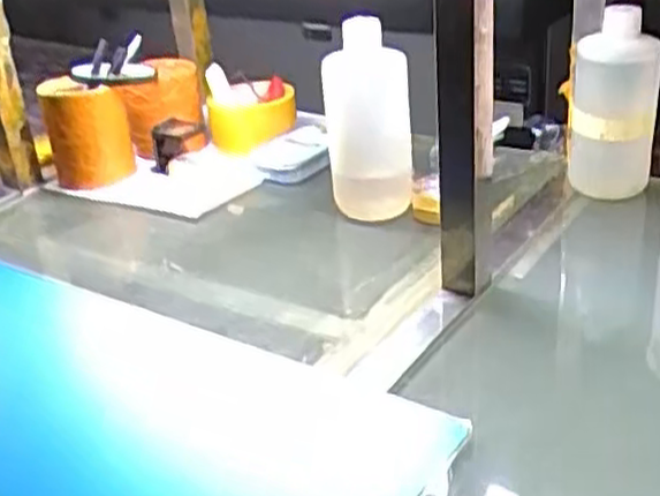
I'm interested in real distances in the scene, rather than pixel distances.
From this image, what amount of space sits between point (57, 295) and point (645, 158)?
52.5 cm

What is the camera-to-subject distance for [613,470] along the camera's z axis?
0.926 meters

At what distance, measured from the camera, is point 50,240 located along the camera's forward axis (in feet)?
2.849

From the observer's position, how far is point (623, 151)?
0.741 metres

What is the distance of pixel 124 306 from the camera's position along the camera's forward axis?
27.94 inches

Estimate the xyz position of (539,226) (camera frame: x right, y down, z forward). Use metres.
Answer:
(0.185, -0.019, 0.754)

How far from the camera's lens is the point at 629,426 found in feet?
2.917

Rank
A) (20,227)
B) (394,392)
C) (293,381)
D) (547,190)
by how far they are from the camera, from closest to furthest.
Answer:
(394,392)
(293,381)
(547,190)
(20,227)

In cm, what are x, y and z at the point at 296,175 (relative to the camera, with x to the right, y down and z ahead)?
(-3.5, -7.6, 90.6)

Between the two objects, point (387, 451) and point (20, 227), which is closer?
point (387, 451)

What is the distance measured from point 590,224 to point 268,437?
351mm

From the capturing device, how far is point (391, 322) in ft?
2.078

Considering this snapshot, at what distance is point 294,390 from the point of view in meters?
0.621

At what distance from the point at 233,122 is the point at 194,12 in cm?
22.4

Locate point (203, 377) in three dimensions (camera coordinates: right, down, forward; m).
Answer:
(-0.099, 0.102, 0.680)

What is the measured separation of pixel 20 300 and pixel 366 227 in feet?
1.050

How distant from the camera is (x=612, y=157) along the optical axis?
763 mm

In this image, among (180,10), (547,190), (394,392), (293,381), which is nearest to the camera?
(394,392)

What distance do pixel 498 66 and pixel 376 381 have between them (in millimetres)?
1479

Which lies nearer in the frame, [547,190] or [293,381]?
[293,381]

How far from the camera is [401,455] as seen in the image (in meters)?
0.585

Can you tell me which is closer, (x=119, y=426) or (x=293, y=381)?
(x=293, y=381)

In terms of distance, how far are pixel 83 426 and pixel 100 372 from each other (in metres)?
0.056
